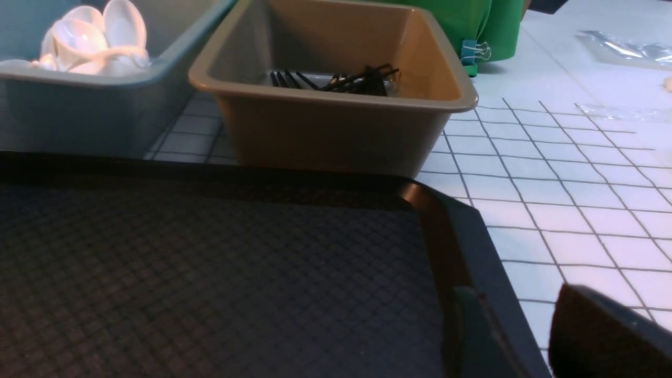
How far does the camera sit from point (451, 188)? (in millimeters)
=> Around 436 millimeters
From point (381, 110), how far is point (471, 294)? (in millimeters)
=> Around 278 millimeters
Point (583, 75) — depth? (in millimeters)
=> Around 703 millimeters
